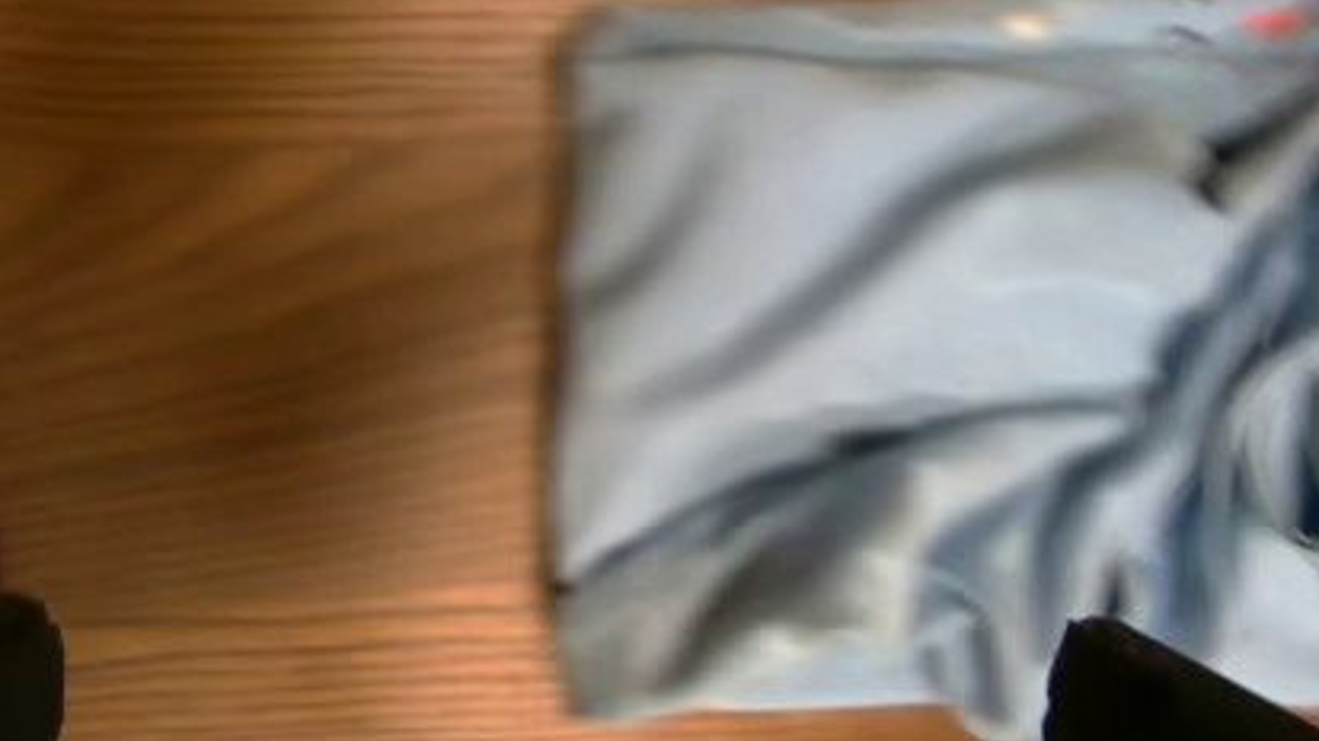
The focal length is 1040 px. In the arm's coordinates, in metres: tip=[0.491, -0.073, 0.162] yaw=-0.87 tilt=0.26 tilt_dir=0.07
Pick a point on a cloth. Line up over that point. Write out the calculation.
Cloth: at (1071, 269)
Going straight down, the gripper lands at: (450, 258)
Offset right in the image ≈ 0.167 m
Offset up in the image ≈ -0.007 m
Image right, in the arm's axes = (cos(yaw), sin(yaw)) = (cos(-0.87), sin(-0.87)) = (0.645, -0.764)
Image up, in the arm's axes = (-sin(yaw), cos(yaw)) = (0.764, 0.645)
Move = offset right × image right + offset up × image up = 0.167 × (0.645, -0.764) + (-0.007) × (0.764, 0.645) = (0.102, -0.132) m
Goal = tip + move = (0.491, -0.073) + (0.102, -0.132) = (0.593, -0.205) m
Distance to move = √(0.102² + (-0.132)²) = 0.167 m
Lined up already (within 0.02 m)? 0.167 ≥ 0.02, so no
